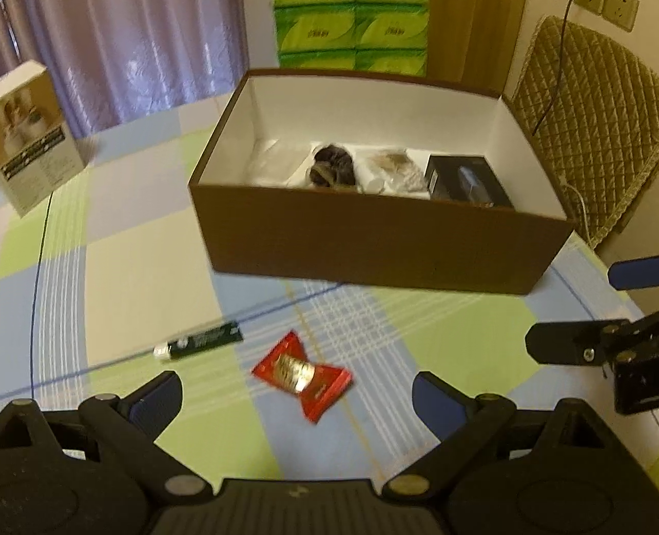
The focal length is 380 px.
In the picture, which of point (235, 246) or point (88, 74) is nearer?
point (235, 246)

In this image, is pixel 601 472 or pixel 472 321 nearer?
pixel 601 472

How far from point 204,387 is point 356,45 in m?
0.567

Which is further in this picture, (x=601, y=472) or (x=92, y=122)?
(x=92, y=122)

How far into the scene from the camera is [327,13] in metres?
0.517

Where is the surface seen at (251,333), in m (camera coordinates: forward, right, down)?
(0.348, -0.072, 0.061)

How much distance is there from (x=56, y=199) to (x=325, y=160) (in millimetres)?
394

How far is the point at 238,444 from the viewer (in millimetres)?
282

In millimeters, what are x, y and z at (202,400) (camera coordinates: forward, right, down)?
(304, -108, 114)

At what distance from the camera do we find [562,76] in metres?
0.712

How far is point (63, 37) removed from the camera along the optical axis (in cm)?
90.9

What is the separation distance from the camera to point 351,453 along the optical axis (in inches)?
11.10

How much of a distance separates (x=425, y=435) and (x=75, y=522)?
0.976ft

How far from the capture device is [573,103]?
718 millimetres

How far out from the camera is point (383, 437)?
11.47 inches

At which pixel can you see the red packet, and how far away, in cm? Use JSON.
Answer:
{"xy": [302, 377], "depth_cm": 29.8}

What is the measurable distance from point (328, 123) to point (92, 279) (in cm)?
36.3

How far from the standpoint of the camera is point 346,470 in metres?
0.273
